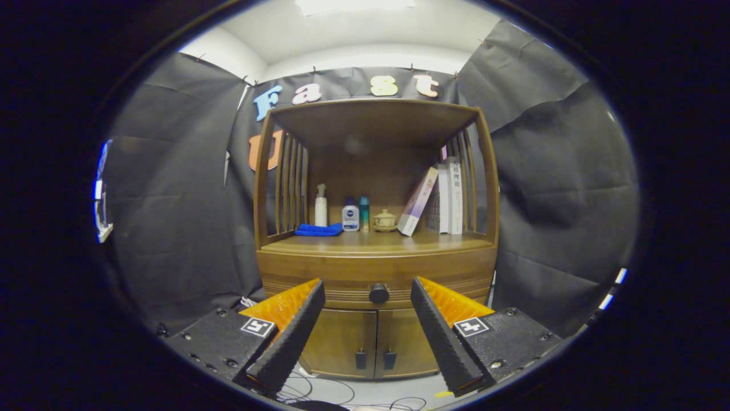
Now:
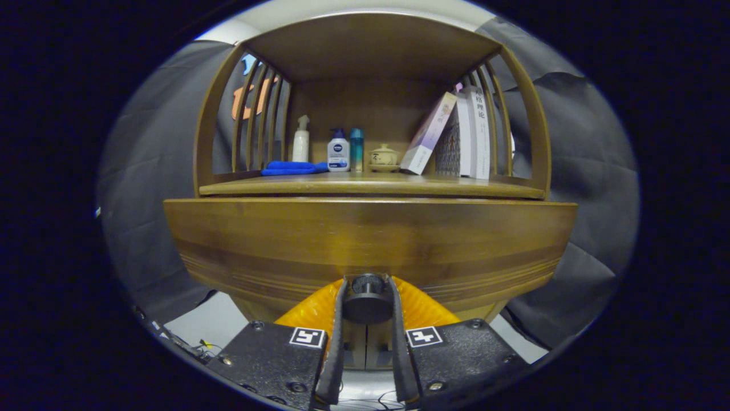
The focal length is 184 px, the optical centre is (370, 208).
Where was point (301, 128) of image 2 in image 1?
[320, 194]
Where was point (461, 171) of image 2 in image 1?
[440, 230]
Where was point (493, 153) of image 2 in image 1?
[465, 213]
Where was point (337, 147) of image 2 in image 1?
[350, 213]
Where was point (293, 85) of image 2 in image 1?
[310, 151]
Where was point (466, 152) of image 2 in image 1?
[445, 215]
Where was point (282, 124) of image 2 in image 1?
[304, 188]
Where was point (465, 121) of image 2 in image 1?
[444, 191]
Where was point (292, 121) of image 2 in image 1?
[311, 185]
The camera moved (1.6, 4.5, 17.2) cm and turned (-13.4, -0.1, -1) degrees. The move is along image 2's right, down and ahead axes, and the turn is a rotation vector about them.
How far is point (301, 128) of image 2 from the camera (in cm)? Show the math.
Match in image 1: (320, 194)
Lens distortion: too large to triangulate
Estimated depth: about 44.7 cm
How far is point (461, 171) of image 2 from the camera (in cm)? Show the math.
Match in image 1: (440, 230)
Lens distortion: too large to triangulate
Estimated depth: about 35.9 cm
